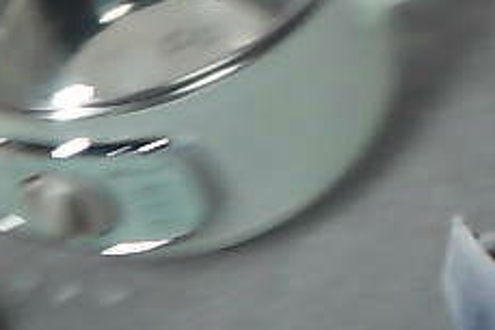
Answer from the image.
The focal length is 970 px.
- What distance is there between the knob at (70,208) and the pot at (139,1)? Answer in m.
= 0.196
- the knob at (70,208) how wide
Answer in m.
= 0.042
- Tell me how far into the scene the pot sits, measured from the camera. Answer in m.
= 0.579
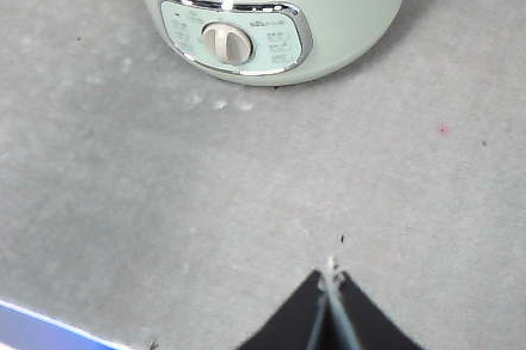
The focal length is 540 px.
- What distance is there between the pot at (291,24) and the knob at (226,42)? Answer in m.
= 0.052
- Tell me how far into the scene the pot sits, measured from the camera. Answer in m.
= 0.410
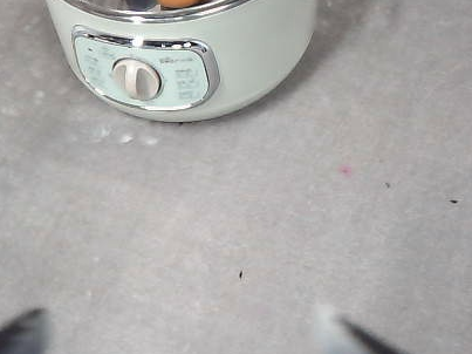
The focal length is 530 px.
- What distance is there between the pot at (197,62) and the knob at (137,79)? Answer in m.
= 0.050
- Tell me how far into the scene the pot sits, measured from the camera. Answer in m.
= 0.408
